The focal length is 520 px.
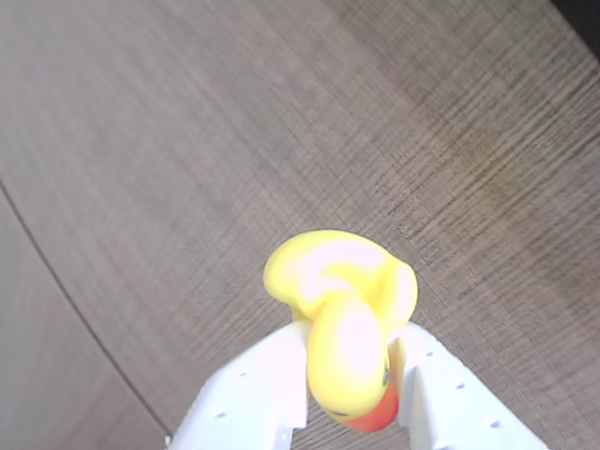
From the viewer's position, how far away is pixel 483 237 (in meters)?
0.106

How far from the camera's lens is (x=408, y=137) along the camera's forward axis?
0.106 m

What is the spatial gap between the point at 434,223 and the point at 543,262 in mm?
26

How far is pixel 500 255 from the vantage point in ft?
0.345

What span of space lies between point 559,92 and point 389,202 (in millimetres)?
46

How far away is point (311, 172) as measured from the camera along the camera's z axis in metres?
0.121

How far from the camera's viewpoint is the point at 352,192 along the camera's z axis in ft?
0.384

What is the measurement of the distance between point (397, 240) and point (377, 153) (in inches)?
0.80

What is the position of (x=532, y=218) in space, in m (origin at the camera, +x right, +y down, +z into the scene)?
(0.040, -0.001, 0.098)

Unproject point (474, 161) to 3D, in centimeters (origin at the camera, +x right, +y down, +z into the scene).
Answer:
(2.8, -1.2, 10.0)

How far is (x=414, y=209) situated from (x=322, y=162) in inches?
0.94

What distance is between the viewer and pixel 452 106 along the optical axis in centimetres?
9.8

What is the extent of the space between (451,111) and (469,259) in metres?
0.033

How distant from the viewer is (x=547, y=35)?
8.2 centimetres

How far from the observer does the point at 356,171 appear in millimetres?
115

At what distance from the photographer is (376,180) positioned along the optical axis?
11.3 centimetres

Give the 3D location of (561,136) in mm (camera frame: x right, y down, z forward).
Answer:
(43, -16, 89)

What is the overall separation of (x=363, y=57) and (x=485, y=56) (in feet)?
0.086
